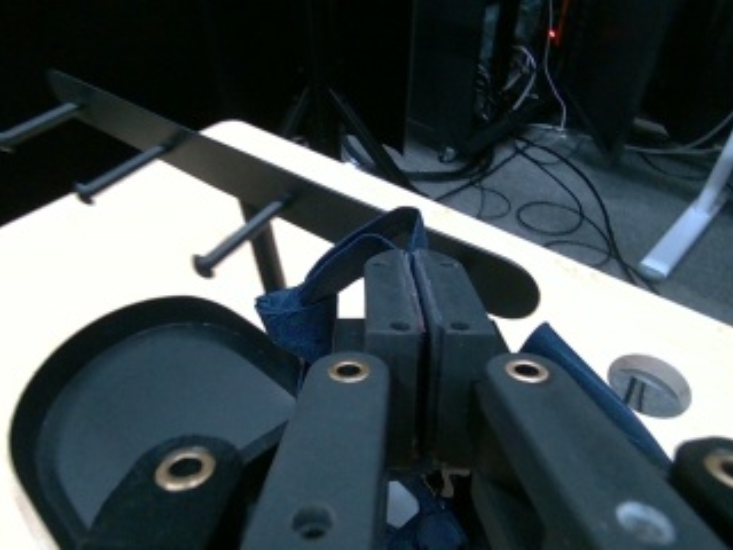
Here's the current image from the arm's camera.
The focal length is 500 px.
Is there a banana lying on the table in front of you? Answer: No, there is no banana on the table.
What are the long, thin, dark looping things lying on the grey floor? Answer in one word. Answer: Cables
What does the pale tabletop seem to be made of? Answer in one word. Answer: Wood
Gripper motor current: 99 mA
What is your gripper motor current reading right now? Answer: It reads 99 mA.
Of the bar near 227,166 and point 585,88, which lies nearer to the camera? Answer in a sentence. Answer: The bar near 227,166 sits closer.
